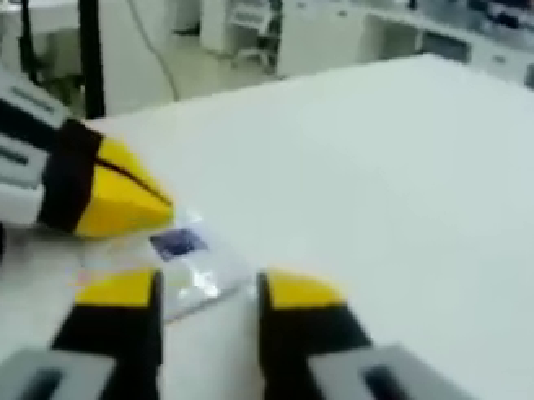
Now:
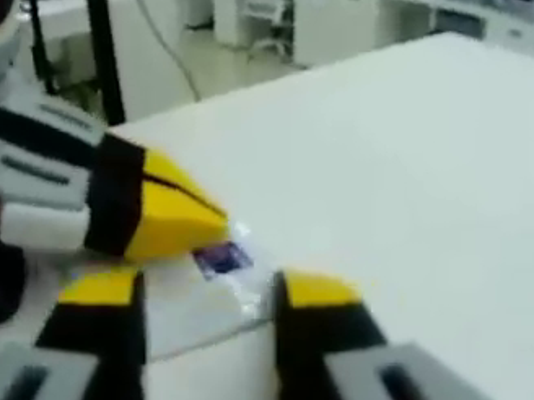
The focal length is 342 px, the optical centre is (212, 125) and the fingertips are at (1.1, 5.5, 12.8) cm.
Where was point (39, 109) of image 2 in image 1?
[10, 92]
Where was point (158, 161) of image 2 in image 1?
[113, 148]
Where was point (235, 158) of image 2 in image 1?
[210, 155]
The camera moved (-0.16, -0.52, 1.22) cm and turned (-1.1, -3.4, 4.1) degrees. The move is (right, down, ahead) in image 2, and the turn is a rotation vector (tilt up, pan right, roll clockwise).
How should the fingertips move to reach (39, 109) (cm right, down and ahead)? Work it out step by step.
In image 1: (10, 92)
Lens distortion: too large to triangulate
Depth ≈ 14.4 cm
Right of the camera ≈ -8.0 cm
Down from the camera ≈ -0.7 cm
From the fingertips = (right, down, depth) − fingertips = (-8.0, -0.7, 14.4) − (1.1, 5.5, 12.8) = (-9.1, -6.2, 1.6) cm
Between the fingers? no
